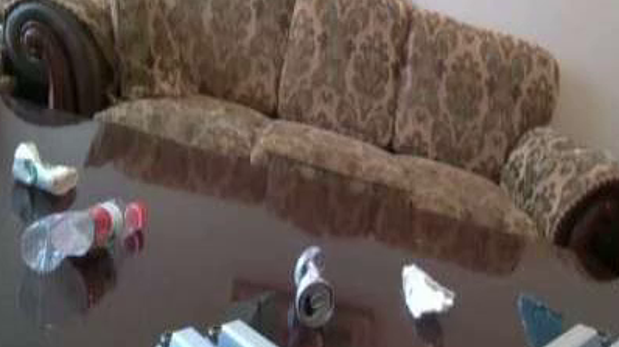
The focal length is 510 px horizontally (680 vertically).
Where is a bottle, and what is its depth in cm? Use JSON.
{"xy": [59, 235], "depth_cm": 68.0}
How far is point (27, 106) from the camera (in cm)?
126.0
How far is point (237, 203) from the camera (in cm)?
108.9
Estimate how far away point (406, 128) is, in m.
2.346
